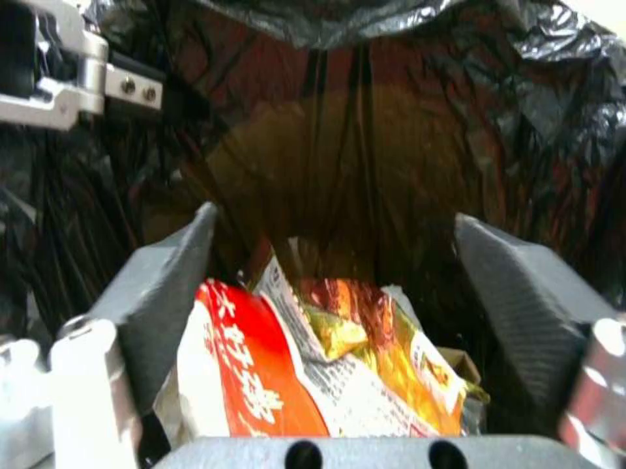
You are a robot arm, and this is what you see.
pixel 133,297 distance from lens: 8.1 cm.
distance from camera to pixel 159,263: 9.4 cm.
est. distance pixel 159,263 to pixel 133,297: 1.4 cm.
